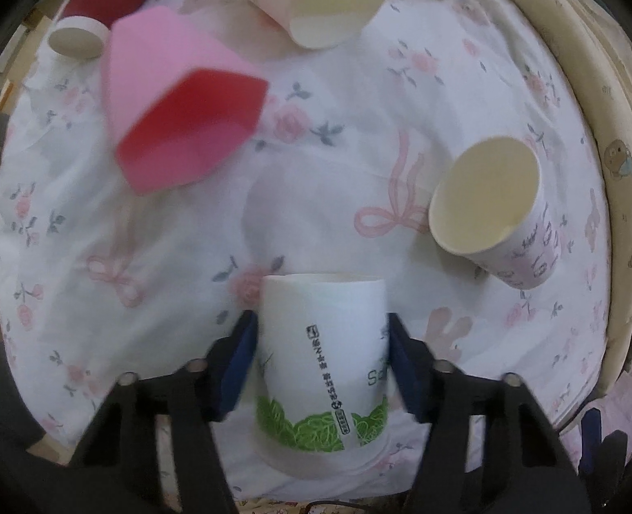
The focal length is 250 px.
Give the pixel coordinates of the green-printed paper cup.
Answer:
[323, 367]

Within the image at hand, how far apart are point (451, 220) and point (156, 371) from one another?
18.5cm

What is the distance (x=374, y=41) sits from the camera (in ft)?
0.37

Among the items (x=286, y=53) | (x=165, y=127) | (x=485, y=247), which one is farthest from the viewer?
(x=286, y=53)

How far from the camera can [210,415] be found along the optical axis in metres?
0.06

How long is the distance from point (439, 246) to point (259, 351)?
11.3cm

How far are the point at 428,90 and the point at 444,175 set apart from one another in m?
0.06

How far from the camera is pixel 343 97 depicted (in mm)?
118

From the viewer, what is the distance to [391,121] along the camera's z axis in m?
0.12

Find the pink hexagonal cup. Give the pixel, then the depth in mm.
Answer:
(183, 113), 64 mm

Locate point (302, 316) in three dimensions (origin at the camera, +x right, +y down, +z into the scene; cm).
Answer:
(-0.5, 2.1, 8.8)

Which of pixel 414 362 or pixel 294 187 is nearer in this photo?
pixel 414 362

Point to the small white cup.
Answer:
(75, 38)

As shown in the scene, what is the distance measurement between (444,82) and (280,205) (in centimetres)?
14.0

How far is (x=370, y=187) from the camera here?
127mm

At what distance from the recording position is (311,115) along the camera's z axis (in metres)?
0.12

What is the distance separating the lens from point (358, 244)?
0.426ft

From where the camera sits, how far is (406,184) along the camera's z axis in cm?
12.9

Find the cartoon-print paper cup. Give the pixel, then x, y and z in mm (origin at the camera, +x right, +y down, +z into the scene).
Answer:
[493, 207], at (78, -21, 89)

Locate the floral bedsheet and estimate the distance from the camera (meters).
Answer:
(318,175), 0.124 meters

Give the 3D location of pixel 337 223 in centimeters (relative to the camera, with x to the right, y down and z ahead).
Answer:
(1.1, -1.7, 12.7)

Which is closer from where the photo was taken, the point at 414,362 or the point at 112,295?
the point at 414,362
